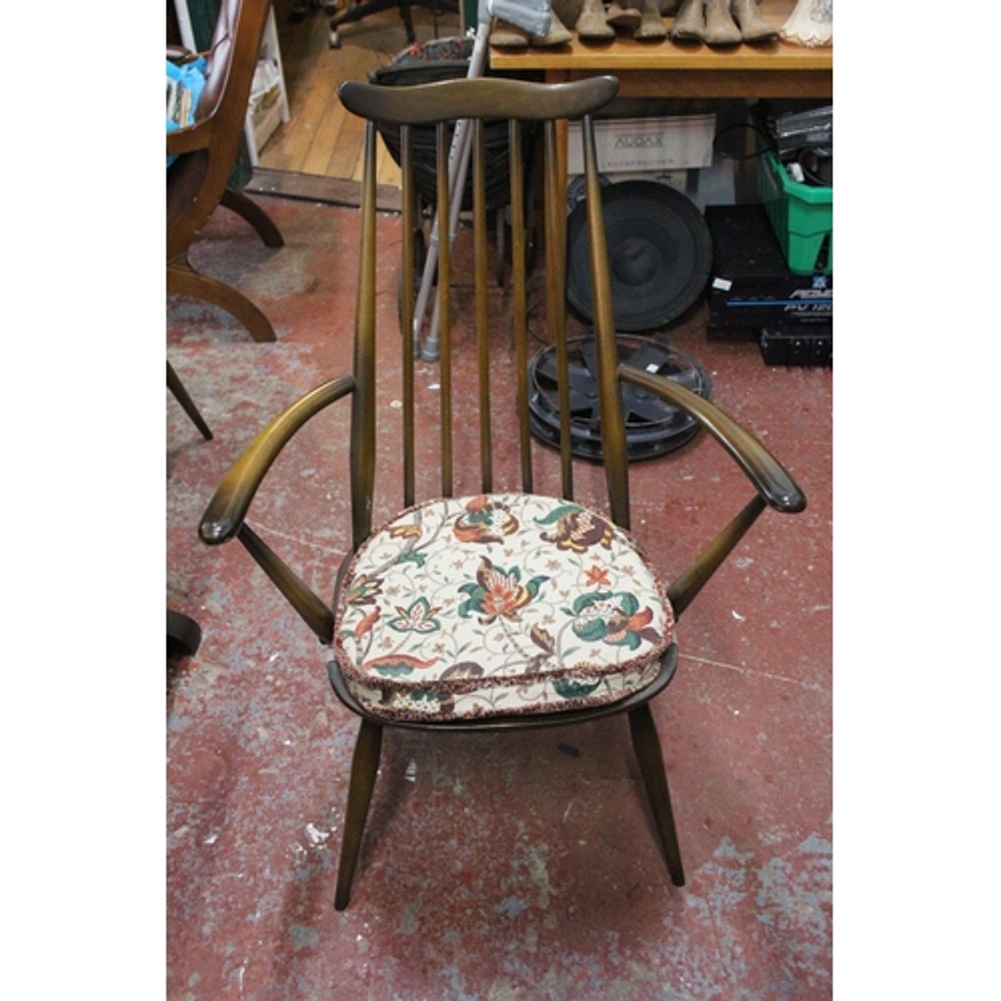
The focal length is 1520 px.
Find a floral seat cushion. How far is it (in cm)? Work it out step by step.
Position in the image: (499, 611)
Opposite edges: (339, 619), (667, 603)
Size in pixels = sqrt((667 - 339)^2 + (619 - 603)^2) = 328 px
Actual size ≈ 50.2 cm
Distance from the camera = focal length * actual size / size in pixels = 1520 * 50.2 / 328 = 232.6 cm
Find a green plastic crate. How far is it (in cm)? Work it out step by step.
Position in the image: (799, 217)
Opposite edges: (765, 151), (827, 273)
Size in pixels = sqrt((827 - 765)^2 + (273 - 151)^2) = 137 px
Actual size ≈ 30.6 cm
Distance from the camera = focal length * actual size / size in pixels = 1520 * 30.6 / 137 = 339.5 cm
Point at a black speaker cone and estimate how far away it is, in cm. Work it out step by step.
Position in the image: (641, 255)
Opposite edges: (615, 327), (669, 189)
Size in pixels = sqrt((669 - 615)^2 + (327 - 189)^2) = 148 px
Actual size ≈ 34.5 cm
Distance from the camera = focal length * actual size / size in pixels = 1520 * 34.5 / 148 = 354.3 cm
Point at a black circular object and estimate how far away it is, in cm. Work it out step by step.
Position in the image: (637, 403)
Opposite edges: (529, 397), (709, 397)
Size in pixels = 709 - 529 = 180 px
Actual size ≈ 38.8 cm
Distance from the camera = focal length * actual size / size in pixels = 1520 * 38.8 / 180 = 327.6 cm
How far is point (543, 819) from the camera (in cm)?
259.5
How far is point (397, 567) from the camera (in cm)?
239.3
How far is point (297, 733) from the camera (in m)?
2.709
